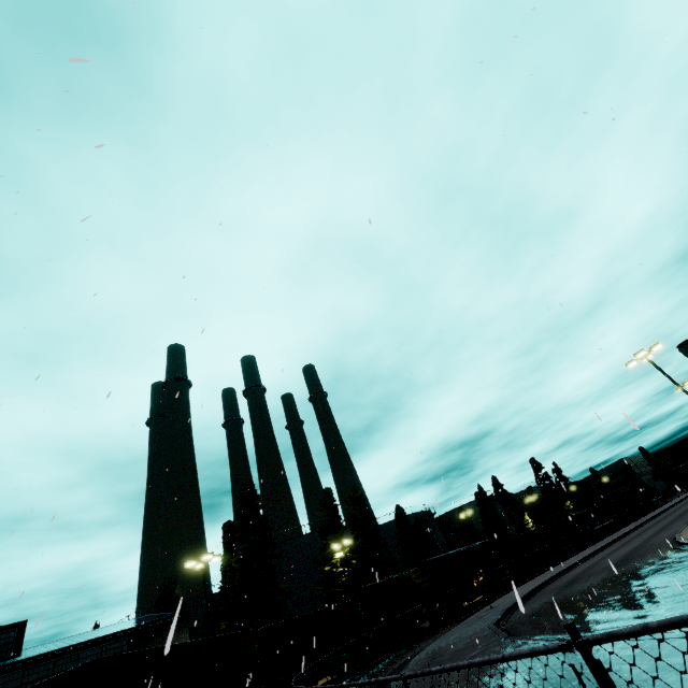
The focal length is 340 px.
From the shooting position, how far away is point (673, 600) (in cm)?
1109

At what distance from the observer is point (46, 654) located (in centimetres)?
2131

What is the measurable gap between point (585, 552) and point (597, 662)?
5600 centimetres

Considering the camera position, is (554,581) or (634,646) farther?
(554,581)

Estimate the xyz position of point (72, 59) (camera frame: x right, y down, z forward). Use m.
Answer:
(-2.04, -2.13, 2.58)

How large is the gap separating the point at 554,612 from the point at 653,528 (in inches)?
1240

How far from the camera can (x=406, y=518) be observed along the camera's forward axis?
173ft

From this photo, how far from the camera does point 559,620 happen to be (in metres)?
15.3

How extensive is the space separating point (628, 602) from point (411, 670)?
10.8 m

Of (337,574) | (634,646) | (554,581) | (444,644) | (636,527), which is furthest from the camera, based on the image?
(636,527)

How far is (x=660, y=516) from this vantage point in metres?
51.7

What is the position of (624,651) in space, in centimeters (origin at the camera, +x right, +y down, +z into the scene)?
(645, 709, 792)

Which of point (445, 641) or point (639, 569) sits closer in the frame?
point (639, 569)

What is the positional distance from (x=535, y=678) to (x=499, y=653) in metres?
5.34

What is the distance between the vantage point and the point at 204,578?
80.7 ft

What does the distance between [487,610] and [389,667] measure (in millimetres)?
11033

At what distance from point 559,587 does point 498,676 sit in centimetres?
2052

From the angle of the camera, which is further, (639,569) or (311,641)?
(311,641)

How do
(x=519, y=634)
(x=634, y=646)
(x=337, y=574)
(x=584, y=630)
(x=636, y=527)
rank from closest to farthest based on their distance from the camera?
(x=634, y=646)
(x=584, y=630)
(x=519, y=634)
(x=337, y=574)
(x=636, y=527)

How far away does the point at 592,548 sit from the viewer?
42750mm

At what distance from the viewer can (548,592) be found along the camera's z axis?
989 inches

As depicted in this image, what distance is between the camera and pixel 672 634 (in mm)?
7594

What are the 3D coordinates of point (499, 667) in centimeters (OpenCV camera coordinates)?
(502, 1045, 1112)
